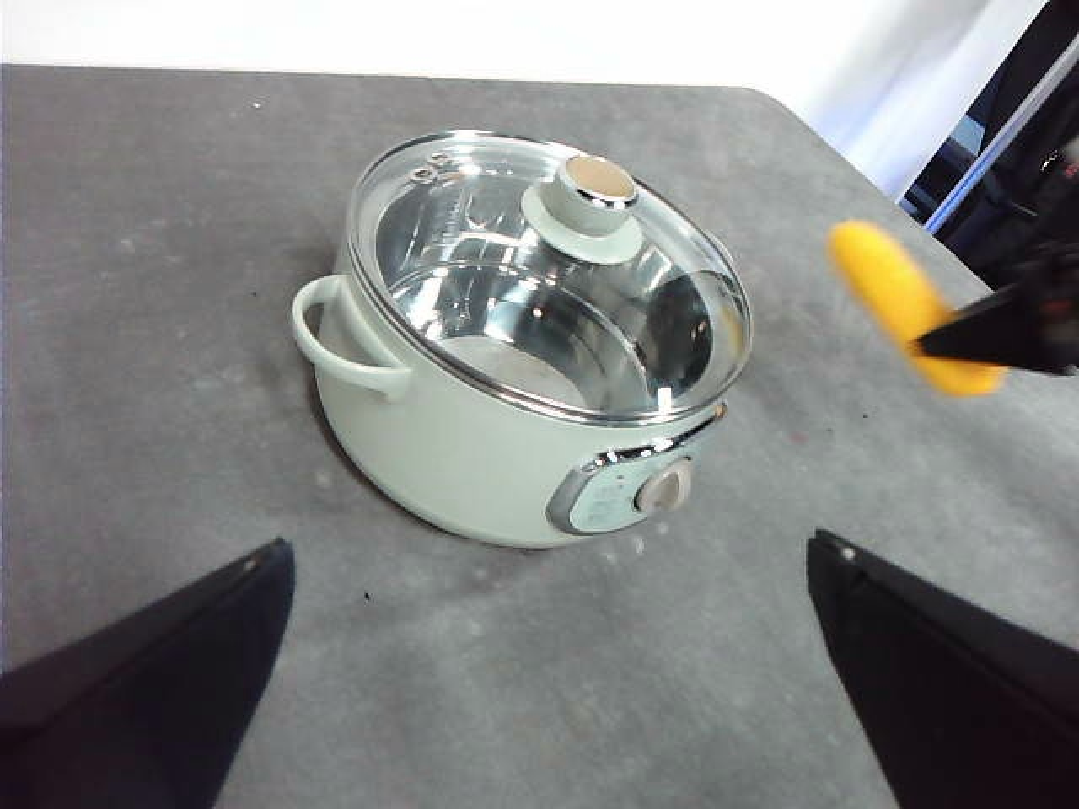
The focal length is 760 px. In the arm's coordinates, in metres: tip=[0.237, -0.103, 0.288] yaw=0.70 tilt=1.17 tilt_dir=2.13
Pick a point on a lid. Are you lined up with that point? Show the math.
Lid: pixel (542, 273)
Going straight down, the gripper lands: below the picture
Offset right in the picture ≈ 0.050 m
Offset up in the picture ≈ 0.346 m
Picture right, in the arm's axes = (cos(yaw), sin(yaw)) = (cos(0.70), sin(0.70)) = (0.765, 0.644)
Picture up, in the arm's axes = (-sin(yaw), cos(yaw)) = (-0.644, 0.765)
Move = offset right * picture right + offset up * picture up = 0.050 * (0.765, 0.644) + 0.346 * (-0.644, 0.765) = (-0.185, 0.297) m
Target = tip + move = (0.237, -0.103) + (-0.185, 0.297) = (0.052, 0.194) m
Distance to move = sqrt((-0.185)^2 + 0.297^2) = 0.350 m
Lined up (within 0.02 m)? 0.350 >= 0.02, so no
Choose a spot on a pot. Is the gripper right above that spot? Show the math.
Pot: pixel (530, 346)
Going straight down, the gripper lands: below the picture
Offset right in the picture ≈ 0.060 m
Offset up in the picture ≈ 0.347 m
Picture right, in the arm's axes = (cos(yaw), sin(yaw)) = (cos(0.70), sin(0.70)) = (0.765, 0.644)
Picture up, in the arm's axes = (-sin(yaw), cos(yaw)) = (-0.644, 0.765)
Move = offset right * picture right + offset up * picture up = 0.060 * (0.765, 0.644) + 0.347 * (-0.644, 0.765) = (-0.178, 0.304) m
Target = tip + move = (0.237, -0.103) + (-0.178, 0.304) = (0.059, 0.201) m
Distance to move = sqrt((-0.178)^2 + 0.304^2) = 0.352 m
Lined up (within 0.02 m)? 0.352 >= 0.02, so no
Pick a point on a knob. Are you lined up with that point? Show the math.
Knob: pixel (665, 489)
Going straight down, the gripper lands: below the picture
Offset right in the picture ≈ 0.124 m
Offset up in the picture ≈ 0.187 m
Picture right, in the arm's axes = (cos(yaw), sin(yaw)) = (cos(0.70), sin(0.70)) = (0.765, 0.644)
Picture up, in the arm's axes = (-sin(yaw), cos(yaw)) = (-0.644, 0.765)
Move = offset right * picture right + offset up * picture up = 0.124 * (0.765, 0.644) + 0.187 * (-0.644, 0.765) = (-0.026, 0.223) m
Target = tip + move = (0.237, -0.103) + (-0.026, 0.223) = (0.211, 0.120) m
Distance to move = sqrt((-0.026)^2 + 0.223^2) = 0.225 m
Lined up (within 0.02 m)? 0.225 >= 0.02, so no
